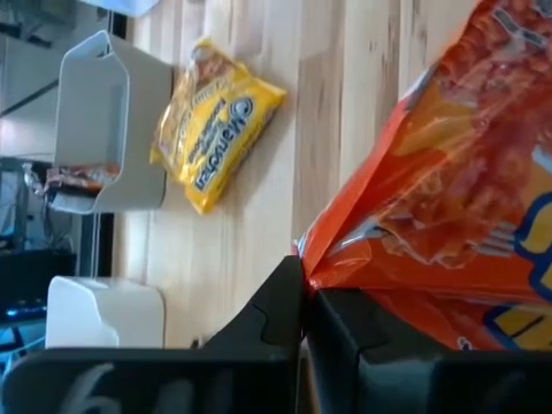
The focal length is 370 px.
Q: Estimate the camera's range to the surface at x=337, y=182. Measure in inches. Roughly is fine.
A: Roughly 11 in.
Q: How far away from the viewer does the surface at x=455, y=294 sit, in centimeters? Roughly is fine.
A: 9 cm, roughly.
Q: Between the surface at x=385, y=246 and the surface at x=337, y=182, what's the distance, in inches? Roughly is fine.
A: Roughly 8 in.
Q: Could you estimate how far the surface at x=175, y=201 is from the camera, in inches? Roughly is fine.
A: I'd estimate 17 in.
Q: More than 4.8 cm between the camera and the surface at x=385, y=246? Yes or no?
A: Yes.
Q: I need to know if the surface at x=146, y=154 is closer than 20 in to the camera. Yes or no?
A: Yes.
